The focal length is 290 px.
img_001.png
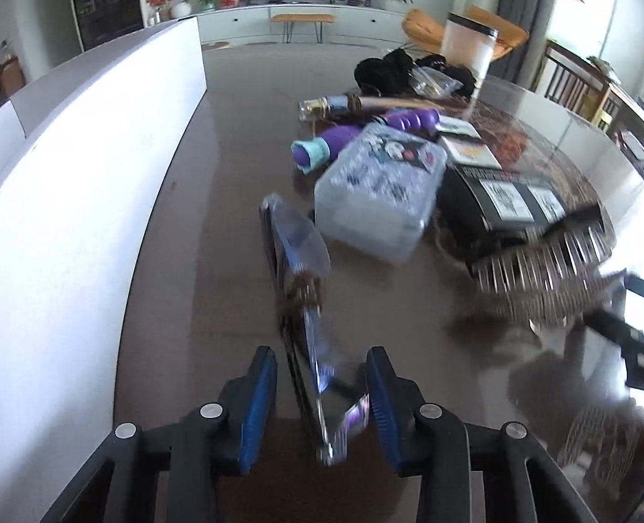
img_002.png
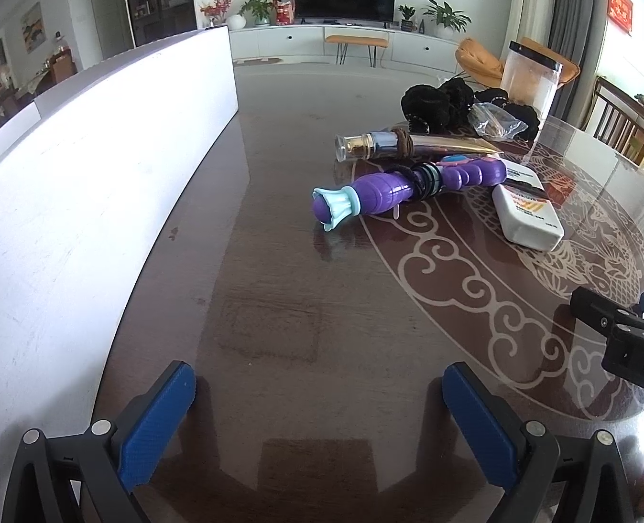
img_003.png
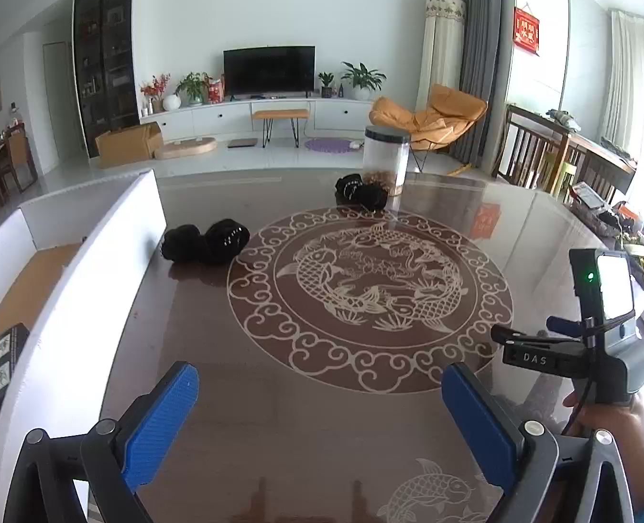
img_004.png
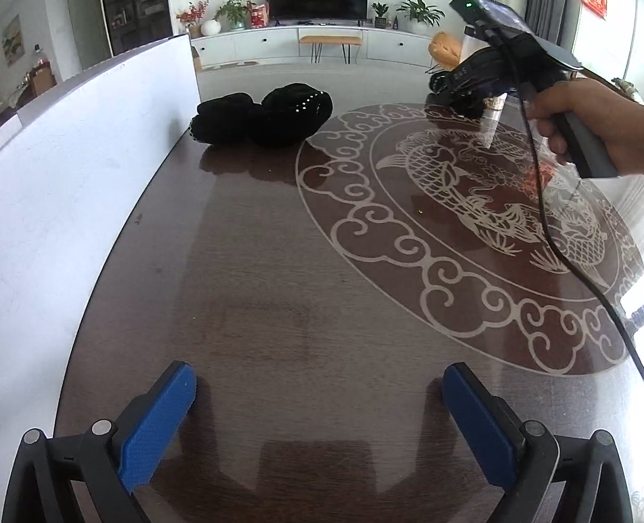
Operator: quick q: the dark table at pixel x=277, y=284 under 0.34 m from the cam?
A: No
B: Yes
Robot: B
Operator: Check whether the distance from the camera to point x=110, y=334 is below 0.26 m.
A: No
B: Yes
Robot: B
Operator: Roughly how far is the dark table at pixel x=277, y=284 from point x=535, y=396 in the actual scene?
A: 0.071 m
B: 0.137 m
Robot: B
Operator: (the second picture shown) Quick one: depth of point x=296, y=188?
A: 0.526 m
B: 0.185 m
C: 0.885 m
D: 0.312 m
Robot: B
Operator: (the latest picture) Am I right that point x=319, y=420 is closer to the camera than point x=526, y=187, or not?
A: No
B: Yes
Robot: B
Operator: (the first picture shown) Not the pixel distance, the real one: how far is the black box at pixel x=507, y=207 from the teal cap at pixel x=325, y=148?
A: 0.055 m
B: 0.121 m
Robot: B
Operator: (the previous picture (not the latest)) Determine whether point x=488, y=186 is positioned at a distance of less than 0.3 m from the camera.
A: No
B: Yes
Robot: A
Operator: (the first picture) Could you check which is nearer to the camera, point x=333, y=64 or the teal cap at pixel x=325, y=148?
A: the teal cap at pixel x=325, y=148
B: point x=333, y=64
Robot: A
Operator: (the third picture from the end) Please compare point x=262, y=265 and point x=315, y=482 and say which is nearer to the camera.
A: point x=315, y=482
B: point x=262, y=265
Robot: A
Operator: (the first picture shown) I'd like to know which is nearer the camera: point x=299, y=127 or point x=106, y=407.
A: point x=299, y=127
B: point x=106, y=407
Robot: B
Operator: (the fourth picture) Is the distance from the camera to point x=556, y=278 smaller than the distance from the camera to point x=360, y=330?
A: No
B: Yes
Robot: A
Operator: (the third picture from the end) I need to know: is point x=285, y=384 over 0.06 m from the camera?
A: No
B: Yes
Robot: B
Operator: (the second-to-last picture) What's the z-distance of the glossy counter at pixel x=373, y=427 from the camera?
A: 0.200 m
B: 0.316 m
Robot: A
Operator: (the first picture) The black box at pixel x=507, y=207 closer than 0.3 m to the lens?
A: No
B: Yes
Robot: B
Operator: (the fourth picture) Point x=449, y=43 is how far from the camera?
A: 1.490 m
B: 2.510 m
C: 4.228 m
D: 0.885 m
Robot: A
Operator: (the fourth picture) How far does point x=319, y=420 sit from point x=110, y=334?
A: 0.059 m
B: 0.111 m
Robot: B
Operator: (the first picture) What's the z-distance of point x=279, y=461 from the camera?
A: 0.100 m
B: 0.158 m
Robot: A
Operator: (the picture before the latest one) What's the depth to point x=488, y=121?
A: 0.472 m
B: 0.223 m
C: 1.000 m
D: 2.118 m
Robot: D
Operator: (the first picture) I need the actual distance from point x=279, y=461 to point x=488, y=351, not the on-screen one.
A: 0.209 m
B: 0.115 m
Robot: B
